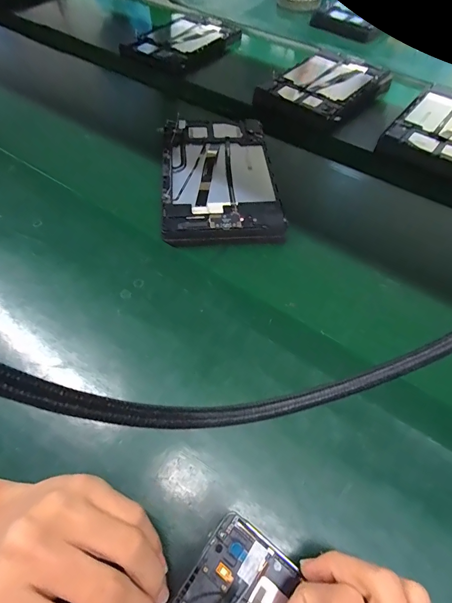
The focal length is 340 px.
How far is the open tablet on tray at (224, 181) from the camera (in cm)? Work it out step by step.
Edges: (226, 120), (226, 243)
Real size: about 17.2 cm
Size in the image = 243 - 120 = 123 px
Depth = focal length * real size / size in the image = 340 * 17.2 / 123 = 47.5 cm
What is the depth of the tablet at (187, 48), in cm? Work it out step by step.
Edges: (118, 49), (241, 30)
Real size: about 27.1 cm
Size in the image = sqrt((241 - 118)^2 + (49 - 30)^2) = 124 px
Depth = focal length * real size / size in the image = 340 * 27.1 / 124 = 74.3 cm
